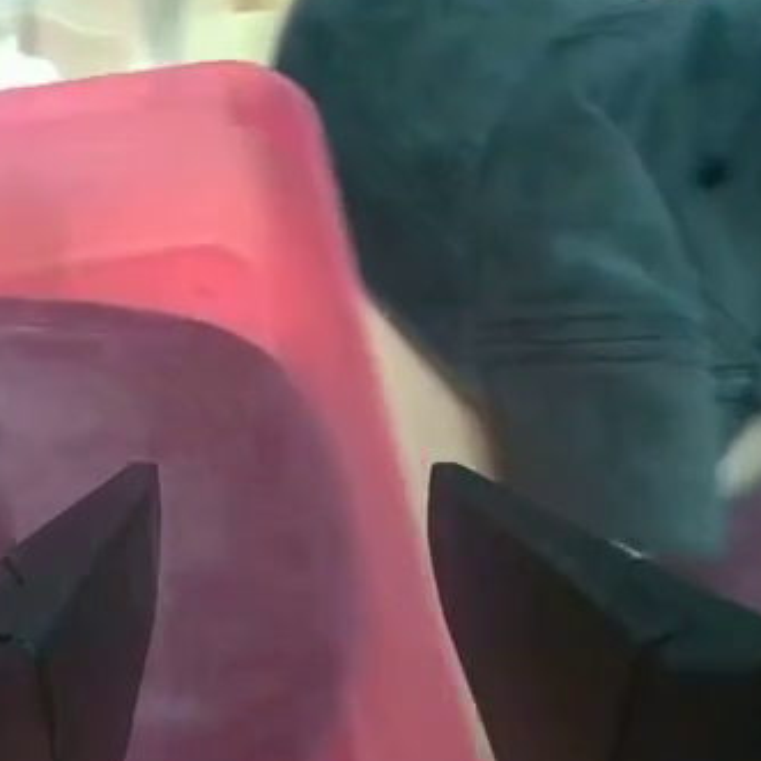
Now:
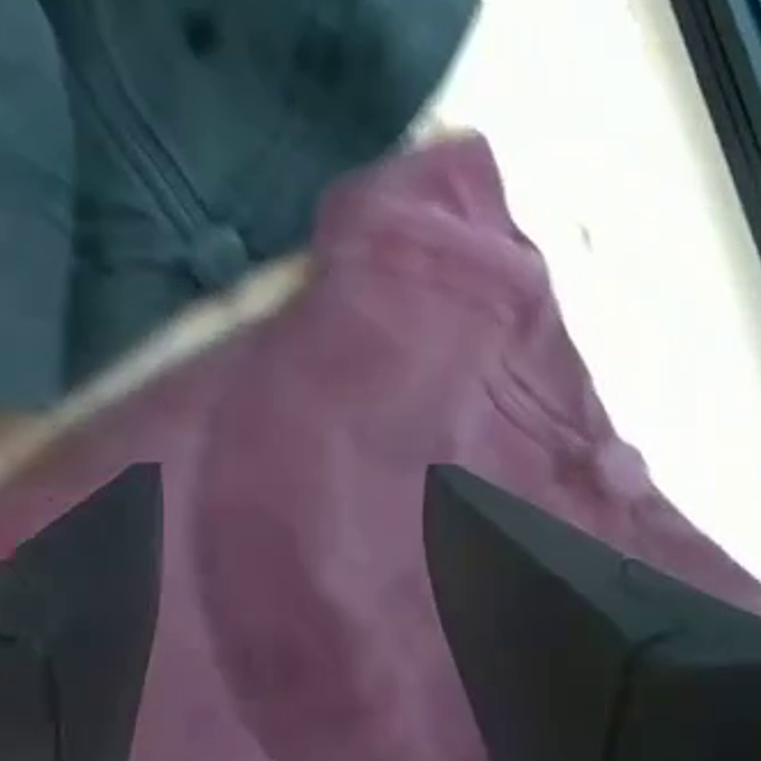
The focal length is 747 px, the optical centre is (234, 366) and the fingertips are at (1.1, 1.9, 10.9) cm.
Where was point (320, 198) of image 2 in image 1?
out of view
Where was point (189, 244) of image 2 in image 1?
[755, 376]
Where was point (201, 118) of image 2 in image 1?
[717, 249]
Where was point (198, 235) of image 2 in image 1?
out of view
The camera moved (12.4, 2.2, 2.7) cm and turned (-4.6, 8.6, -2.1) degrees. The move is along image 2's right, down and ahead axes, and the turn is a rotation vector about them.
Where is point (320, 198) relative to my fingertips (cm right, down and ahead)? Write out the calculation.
Same point in image 1: out of view, so can't triangulate
Estimated depth ~ 20.9 cm
Right of the camera = (x - centre x) * depth / focal length = (320 - 234) * 20.9 / 747 = 2.4 cm
Down from the camera = (y - centre y) * depth / focal length = (198 - 366) * 20.9 / 747 = -4.7 cm
From the fingertips = (right, down, depth) - fingertips = (2.4, -4.7, 20.9) - (1.1, 1.9, 10.9) = (1.3, -6.6, 10.0) cm
Would the fingertips close on that exact spot? no
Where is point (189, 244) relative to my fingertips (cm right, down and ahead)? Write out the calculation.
Same point in image 1: (755, 376)
Lens distortion: small
With the camera's turn undone = (755, 376) rotated by (4.6, -8.6, 2.1) degrees = (604, 333)
Disparity in x = 604 - 189 = 415 px
Pixels from centre = 604 - 234 = 370 px
Depth = (focal length * move right - pixels from centre * move ahead) / disparity = (747 * 12.4 - 370 * 2.7) / 415 = (9262.8 - 999) / 415 = 8263.8 / 415 = 19.9 cm
Right of the camera = (x - centre x) * depth / focal length = (189 - 234) * 19.9 / 747 = -1.2 cm
Down from the camera = (y - centre y) * depth / focal length = (244 - 366) * 19.9 / 747 = -3.3 cm
From the fingertips = (right, down, depth) - fingertips = (-1.2, -3.3, 19.9) - (1.1, 1.9, 10.9) = (-2.3, -5.2, 9.0) cm
Would the fingertips close on that exact spot? no
